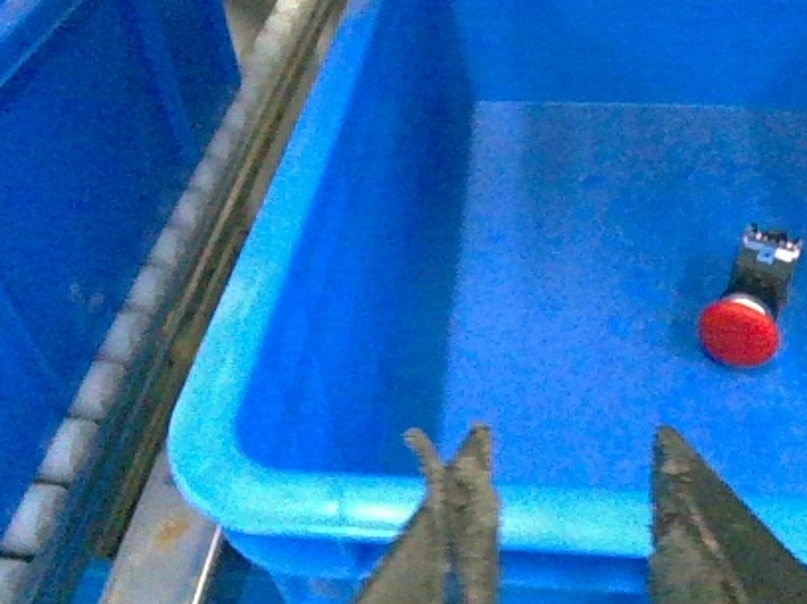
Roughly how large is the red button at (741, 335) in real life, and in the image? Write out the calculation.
Real span ~ 3.8 cm
Edge pixels: (701, 319), (776, 349)
Apparent span = sqrt((776 - 701)**2 + (349 - 319)**2) = 81 px
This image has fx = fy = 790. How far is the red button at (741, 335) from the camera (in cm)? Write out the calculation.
Depth = focal length * real span / apparent span = 790 * 3.8 / 81 = 37.1 cm
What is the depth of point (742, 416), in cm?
37.8
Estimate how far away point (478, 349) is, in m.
0.419
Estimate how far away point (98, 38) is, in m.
0.397
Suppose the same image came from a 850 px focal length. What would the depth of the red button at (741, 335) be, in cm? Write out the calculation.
Depth = focal length * real span / apparent span = 850 * 3.8 / 81 = 39.9 cm
